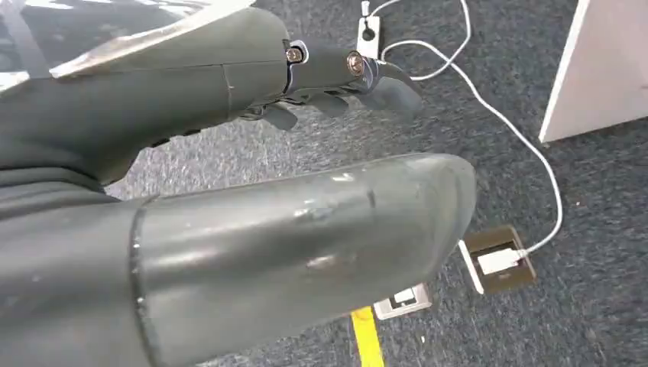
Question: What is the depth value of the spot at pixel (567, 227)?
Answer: 0.679 m

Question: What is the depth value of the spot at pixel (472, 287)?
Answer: 0.674 m

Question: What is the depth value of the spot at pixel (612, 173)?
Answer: 0.702 m

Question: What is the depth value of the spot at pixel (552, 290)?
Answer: 0.646 m

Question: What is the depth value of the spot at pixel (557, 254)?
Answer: 0.665 m

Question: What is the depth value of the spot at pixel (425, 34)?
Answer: 0.907 m

